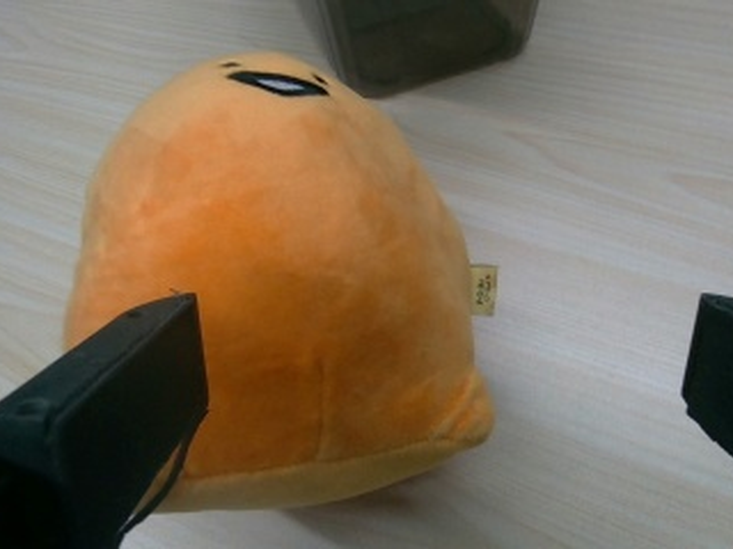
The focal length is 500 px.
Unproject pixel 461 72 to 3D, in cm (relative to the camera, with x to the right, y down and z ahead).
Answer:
(5.9, -12.5, 30.4)

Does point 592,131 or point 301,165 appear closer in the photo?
point 301,165

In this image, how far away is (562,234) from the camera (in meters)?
0.231

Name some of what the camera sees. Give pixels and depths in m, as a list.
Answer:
- orange egg-shaped plush toy (285,275): 0.108 m

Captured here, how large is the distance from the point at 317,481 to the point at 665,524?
0.123 meters

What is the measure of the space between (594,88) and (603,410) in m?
0.198

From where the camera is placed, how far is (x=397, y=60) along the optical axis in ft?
0.917

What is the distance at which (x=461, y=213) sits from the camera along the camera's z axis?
245 mm

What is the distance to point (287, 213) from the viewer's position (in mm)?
109

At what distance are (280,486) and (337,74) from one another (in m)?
0.249

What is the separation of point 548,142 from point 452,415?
19.1cm

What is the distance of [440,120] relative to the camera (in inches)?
11.21

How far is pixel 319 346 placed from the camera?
4.40 inches

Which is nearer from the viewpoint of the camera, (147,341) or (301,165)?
(147,341)

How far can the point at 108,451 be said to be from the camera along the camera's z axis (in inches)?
2.47

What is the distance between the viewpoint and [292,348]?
10.5 centimetres

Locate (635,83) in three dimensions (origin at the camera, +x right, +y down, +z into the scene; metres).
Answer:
(0.160, -0.114, 0.284)

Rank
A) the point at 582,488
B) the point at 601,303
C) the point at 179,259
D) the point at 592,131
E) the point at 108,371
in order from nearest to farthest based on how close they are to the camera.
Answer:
the point at 108,371, the point at 179,259, the point at 582,488, the point at 601,303, the point at 592,131
